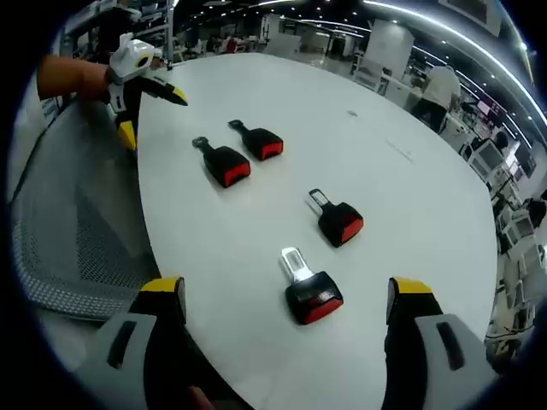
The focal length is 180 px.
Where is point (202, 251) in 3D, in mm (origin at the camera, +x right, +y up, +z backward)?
(-90, -57, -199)

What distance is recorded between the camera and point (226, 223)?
22.8 cm

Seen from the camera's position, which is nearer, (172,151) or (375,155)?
(172,151)

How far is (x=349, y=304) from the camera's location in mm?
178

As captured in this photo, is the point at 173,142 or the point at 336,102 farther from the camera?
the point at 336,102

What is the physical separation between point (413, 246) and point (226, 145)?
1.275ft

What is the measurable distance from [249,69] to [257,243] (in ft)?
3.072

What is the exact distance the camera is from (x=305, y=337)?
151 mm

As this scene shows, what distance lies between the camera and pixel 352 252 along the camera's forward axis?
0.222 metres

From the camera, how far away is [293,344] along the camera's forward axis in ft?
0.477

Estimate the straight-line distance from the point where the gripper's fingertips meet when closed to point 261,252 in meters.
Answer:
0.087

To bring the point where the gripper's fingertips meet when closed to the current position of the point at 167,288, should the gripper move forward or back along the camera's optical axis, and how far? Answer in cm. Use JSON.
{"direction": "back", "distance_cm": 4.2}

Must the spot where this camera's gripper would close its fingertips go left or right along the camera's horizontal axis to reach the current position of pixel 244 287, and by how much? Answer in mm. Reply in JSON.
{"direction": "left", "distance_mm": 40}

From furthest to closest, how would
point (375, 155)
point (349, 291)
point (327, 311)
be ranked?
point (375, 155) > point (349, 291) > point (327, 311)

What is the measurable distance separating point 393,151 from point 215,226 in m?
0.502

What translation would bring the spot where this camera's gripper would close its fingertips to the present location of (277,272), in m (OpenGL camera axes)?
(-0.005, -0.016, -0.071)

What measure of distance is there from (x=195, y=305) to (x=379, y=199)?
12.85 inches

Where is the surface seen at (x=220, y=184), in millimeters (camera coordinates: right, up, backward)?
(-87, 30, -263)

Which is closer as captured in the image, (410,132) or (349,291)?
(349,291)

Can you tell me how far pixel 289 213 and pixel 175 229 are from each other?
0.157 meters

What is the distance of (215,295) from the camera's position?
16.9cm

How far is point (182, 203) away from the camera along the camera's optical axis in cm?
23.7

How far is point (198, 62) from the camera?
924 mm

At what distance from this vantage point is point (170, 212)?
224mm

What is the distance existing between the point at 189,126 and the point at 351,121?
0.475m

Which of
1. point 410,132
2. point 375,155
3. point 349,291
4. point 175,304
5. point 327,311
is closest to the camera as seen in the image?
point 175,304

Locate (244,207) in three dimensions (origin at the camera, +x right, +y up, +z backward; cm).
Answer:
(-4.6, -0.5, -24.6)
